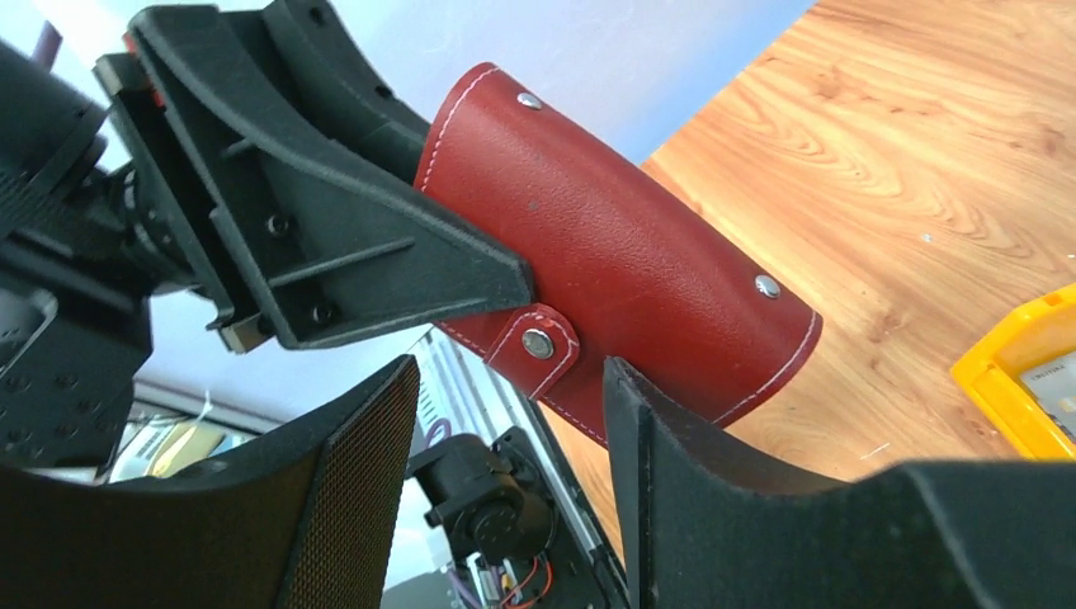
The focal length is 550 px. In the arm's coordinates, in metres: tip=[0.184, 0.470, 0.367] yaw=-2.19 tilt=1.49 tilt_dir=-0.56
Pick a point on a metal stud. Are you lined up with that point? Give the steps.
Metal stud: pixel (536, 339)
Spot straight below the gripper: (534, 388)
Offset right in the picture ≈ 0.010 m
Offset up in the picture ≈ 0.007 m
Picture right, in the arm's axes = (cos(yaw), sin(yaw)) = (cos(-2.19), sin(-2.19)) = (-0.580, -0.814)
Picture up, in the arm's axes = (-sin(yaw), cos(yaw)) = (0.814, -0.580)
Move = offset right × picture right + offset up × picture up = 0.010 × (-0.580, -0.814) + 0.007 × (0.814, -0.580) = (0.000, -0.012) m
New position = tip + move = (0.184, 0.470) + (0.000, -0.012) = (0.184, 0.458) m
Length of the move = √(0.000² + (-0.012)²) = 0.012 m
Lined up (within 0.02 m)? 0.012 < 0.02, so yes
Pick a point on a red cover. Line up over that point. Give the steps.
Red cover: pixel (651, 298)
Spot straight below the gripper: (534, 388)
Offset right in the picture ≈ 0.045 m
Offset up in the picture ≈ 0.005 m
Picture right, in the arm's axes = (cos(yaw), sin(yaw)) = (cos(-2.19), sin(-2.19)) = (-0.580, -0.814)
Picture up, in the arm's axes = (-sin(yaw), cos(yaw)) = (0.814, -0.580)
Move = offset right × picture right + offset up × picture up = 0.045 × (-0.580, -0.814) + 0.005 × (0.814, -0.580) = (-0.022, -0.040) m
New position = tip + move = (0.184, 0.470) + (-0.022, -0.040) = (0.162, 0.430) m
Length of the move = √((-0.022)² + (-0.040)²) = 0.046 m
Lined up before moving (within 0.02 m)? 0.046 ≥ 0.02, so no
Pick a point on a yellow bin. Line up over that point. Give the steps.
Yellow bin: pixel (1033, 336)
Spot straight below the gripper: (534, 388)
Offset right in the picture ≈ 0.170 m
Offset up in the picture ≈ 0.097 m
Picture right, in the arm's axes = (cos(yaw), sin(yaw)) = (cos(-2.19), sin(-2.19)) = (-0.580, -0.814)
Picture up, in the arm's axes = (-sin(yaw), cos(yaw)) = (0.814, -0.580)
Move = offset right × picture right + offset up × picture up = 0.170 × (-0.580, -0.814) + 0.097 × (0.814, -0.580) = (-0.020, -0.195) m
New position = tip + move = (0.184, 0.470) + (-0.020, -0.195) = (0.164, 0.275) m
Length of the move = √((-0.020)² + (-0.195)²) = 0.196 m
Lined up before moving (within 0.02 m)? 0.196 ≥ 0.02, so no
